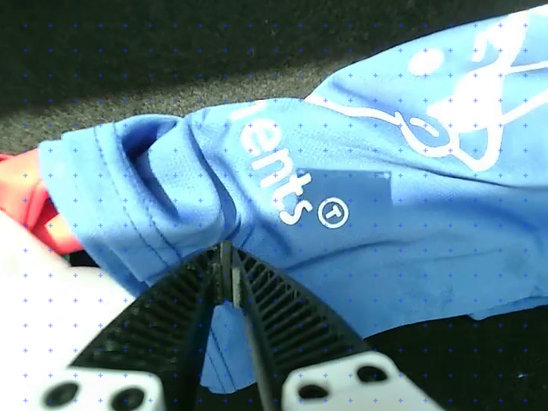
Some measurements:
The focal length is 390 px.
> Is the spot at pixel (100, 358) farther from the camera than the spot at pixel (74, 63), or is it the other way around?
The farther one is the spot at pixel (74, 63).
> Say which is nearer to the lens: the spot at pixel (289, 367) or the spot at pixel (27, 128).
The spot at pixel (289, 367).
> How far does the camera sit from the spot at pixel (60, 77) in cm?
The spot at pixel (60, 77) sits about 15 cm away.
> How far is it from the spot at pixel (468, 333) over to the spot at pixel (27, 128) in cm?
That's roughly 22 cm.
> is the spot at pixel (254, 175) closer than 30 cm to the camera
yes
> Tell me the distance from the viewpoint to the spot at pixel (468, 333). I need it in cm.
Close to 20 cm.
